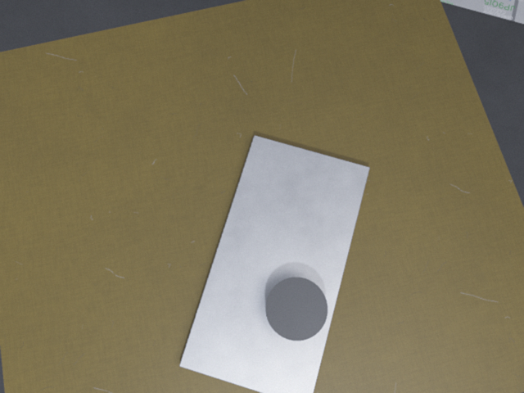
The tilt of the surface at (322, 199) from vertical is 90 degrees.
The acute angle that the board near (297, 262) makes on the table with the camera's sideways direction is 73 degrees.
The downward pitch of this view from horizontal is 75 degrees.
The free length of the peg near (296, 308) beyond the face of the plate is 0.018 m.
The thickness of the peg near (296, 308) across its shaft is 0.049 m.
